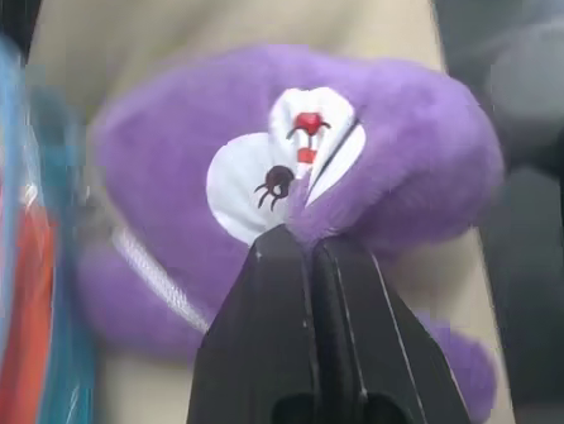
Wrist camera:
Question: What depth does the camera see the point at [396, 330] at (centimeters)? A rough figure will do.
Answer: 7 cm from the camera.

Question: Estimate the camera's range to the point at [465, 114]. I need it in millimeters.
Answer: About 104 mm from the camera.

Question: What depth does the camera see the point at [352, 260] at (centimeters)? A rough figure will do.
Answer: Roughly 8 cm from the viewpoint.

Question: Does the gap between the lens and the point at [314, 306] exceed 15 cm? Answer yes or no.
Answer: No.

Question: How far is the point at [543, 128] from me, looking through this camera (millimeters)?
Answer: Estimated at 310 mm.

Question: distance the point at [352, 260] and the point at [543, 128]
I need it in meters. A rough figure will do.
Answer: Roughly 0.28 m.

